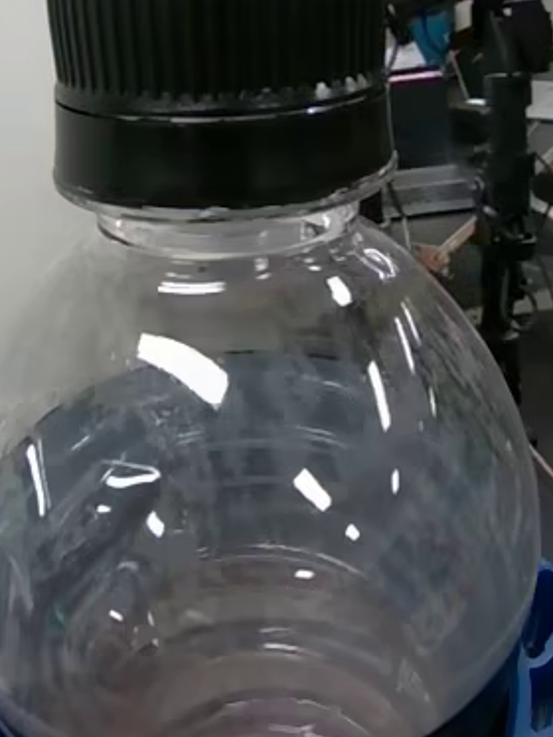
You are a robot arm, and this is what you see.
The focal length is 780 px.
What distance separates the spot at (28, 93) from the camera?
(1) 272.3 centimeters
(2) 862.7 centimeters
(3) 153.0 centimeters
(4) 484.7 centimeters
(3) 153.0 centimeters

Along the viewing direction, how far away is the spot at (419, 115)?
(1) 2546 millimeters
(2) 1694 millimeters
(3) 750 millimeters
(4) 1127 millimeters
(2) 1694 millimeters

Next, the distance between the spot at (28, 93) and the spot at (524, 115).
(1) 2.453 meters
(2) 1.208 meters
(2) 1.208 meters

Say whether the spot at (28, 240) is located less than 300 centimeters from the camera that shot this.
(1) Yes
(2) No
(1) Yes

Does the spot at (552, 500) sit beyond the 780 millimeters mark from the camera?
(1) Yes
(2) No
(1) Yes

